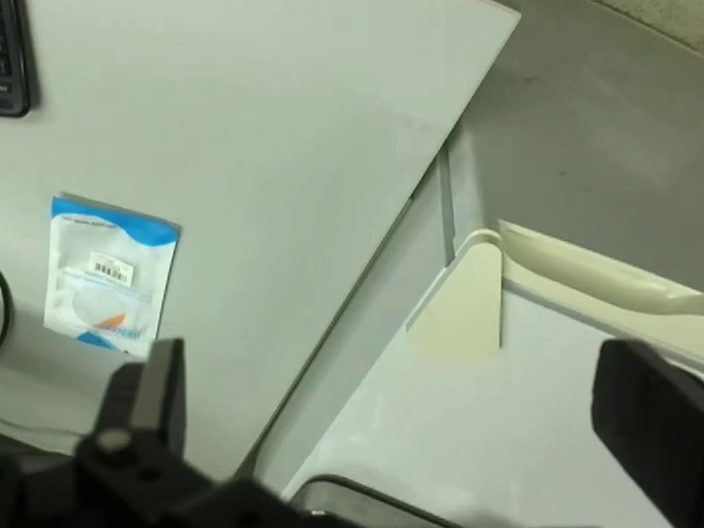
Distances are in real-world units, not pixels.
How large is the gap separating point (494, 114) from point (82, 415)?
66.0cm

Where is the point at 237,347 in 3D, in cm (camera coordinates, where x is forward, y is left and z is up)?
(89.1, 13.8, -10.1)

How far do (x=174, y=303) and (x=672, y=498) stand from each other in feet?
2.51

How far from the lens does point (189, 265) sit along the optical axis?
824mm

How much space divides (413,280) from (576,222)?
141 mm

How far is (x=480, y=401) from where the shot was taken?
0.68 meters

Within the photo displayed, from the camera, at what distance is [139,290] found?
0.85 meters

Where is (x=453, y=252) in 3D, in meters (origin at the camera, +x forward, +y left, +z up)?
(0.617, -0.079, 0.009)

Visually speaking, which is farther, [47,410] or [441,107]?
[47,410]

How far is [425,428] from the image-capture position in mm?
713

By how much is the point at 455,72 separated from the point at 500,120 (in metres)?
0.10

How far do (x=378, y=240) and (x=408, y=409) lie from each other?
0.18 meters

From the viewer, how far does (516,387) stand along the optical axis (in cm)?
67.0

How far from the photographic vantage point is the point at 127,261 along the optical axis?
0.83 m

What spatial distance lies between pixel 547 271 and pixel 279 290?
32.1cm

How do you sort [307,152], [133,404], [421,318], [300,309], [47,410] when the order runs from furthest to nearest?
[47,410] > [300,309] > [307,152] > [421,318] > [133,404]

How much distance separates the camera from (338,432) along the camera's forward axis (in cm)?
73.0

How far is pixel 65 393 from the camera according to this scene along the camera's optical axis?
970 mm

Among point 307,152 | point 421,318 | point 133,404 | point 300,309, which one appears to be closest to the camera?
point 133,404

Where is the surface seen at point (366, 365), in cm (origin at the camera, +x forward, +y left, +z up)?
(70.1, -1.2, -9.4)

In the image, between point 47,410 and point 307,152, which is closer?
point 307,152

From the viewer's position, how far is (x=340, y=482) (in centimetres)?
76.7

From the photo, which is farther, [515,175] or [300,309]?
[300,309]
